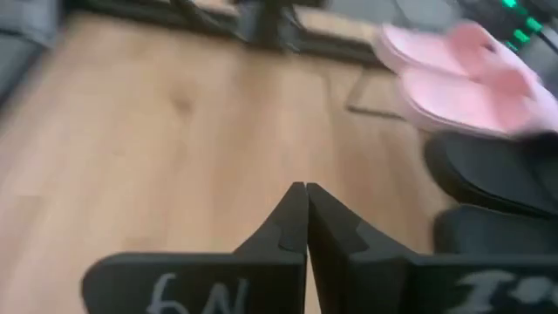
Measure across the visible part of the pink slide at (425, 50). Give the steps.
True span ≈ 15.9 cm
Endpoints: (375, 51), (508, 49)
Apparent span = √((508 − 375)² + (51 − 49)²) = 133 px
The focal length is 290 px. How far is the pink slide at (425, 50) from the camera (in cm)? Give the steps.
Distance from the camera = focal length × true span ÷ apparent span = 290 × 15.9 ÷ 133 = 34.7 cm
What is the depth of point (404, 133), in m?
0.544
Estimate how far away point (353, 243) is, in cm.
6.3
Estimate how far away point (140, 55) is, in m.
0.493
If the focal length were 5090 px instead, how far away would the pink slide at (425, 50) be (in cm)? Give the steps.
Distance from the camera = focal length × true span ÷ apparent span = 5090 × 15.9 ÷ 133 = 608.5 cm
